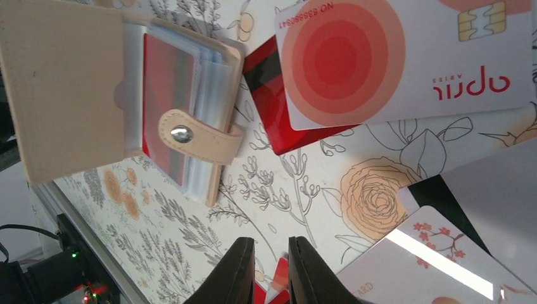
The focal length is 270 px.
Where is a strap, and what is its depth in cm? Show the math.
Position in the image: (213, 145)
Opposite edges: (159, 126), (238, 147)
Size in the image = sqrt((238 - 159)^2 + (147 - 126)^2) = 82 px
Real size ≈ 4.1 cm
Depth = focal length * real size / size in the image = 270 * 4.1 / 82 = 13.5 cm
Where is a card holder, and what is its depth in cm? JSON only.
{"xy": [71, 76], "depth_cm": 15.0}
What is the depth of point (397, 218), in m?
0.11
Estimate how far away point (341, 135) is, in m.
0.12
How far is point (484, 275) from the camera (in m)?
0.10
